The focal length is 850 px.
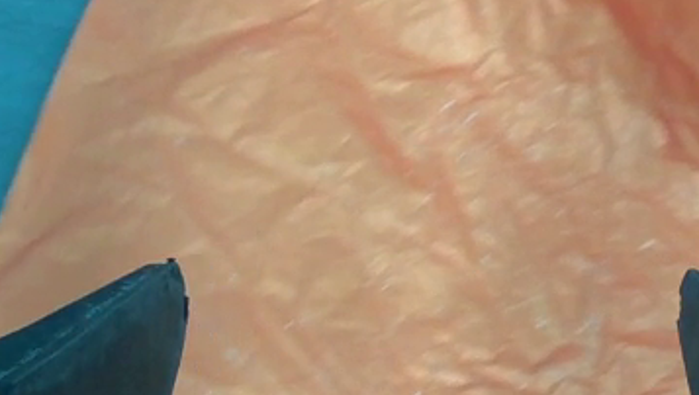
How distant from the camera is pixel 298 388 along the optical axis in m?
0.381

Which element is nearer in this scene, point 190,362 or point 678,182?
point 190,362

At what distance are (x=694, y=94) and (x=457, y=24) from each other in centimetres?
12.2

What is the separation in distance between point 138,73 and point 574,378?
25.0 cm

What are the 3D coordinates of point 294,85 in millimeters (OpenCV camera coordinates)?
(-25, -54, 413)

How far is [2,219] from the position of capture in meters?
0.381

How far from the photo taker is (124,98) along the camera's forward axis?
0.400 metres

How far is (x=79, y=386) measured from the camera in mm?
110

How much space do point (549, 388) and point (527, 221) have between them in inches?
3.16

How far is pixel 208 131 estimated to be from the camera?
1.322 feet

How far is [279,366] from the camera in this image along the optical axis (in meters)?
0.383

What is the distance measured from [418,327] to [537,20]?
0.536 feet

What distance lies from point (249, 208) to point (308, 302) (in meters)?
0.051

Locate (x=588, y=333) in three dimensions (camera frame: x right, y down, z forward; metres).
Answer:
(0.116, 0.066, 0.402)

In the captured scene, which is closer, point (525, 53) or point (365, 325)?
point (365, 325)

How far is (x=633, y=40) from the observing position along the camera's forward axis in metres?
0.397

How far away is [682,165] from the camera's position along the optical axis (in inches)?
16.55

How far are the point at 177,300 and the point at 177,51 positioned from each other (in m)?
0.273

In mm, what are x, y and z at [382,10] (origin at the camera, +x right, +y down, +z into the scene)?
(18, -94, 423)

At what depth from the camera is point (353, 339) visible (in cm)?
38.9
